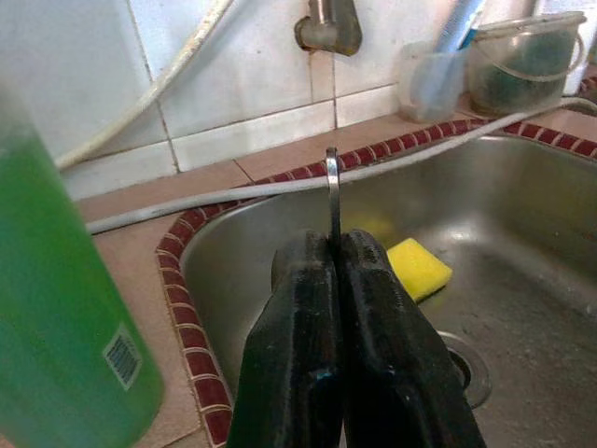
Is the spot at column 96, row 355 further away from the camera than the spot at column 147, row 218? True or false?
Answer:
false
30 cm — is the spot at column 140, row 299 closer than that to the camera? True or false?
Answer:
true
Is the spot at column 121, row 395 nearer to the point the photo was taken from than the spot at column 520, row 371? True or false?
Answer:
true
Does the spot at column 312, row 63 fall at a range of less than 30 cm from the camera? True or false?
Answer:
false
Find out if the spot at column 265, row 194 is farther than 46 cm from the camera
True or false?
Answer:
false
How far apart are the spot at column 312, row 63 and the spot at column 121, row 395 in real space, point to point?
Answer:
approximately 35.7 cm
